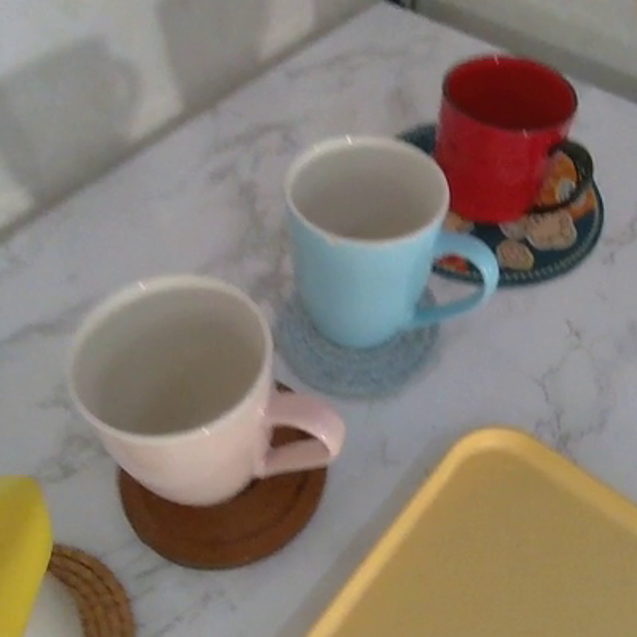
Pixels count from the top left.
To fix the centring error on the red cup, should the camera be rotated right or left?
Right.
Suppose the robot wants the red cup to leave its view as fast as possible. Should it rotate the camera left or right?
Left.
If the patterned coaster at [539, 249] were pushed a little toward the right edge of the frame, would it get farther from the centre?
Yes.
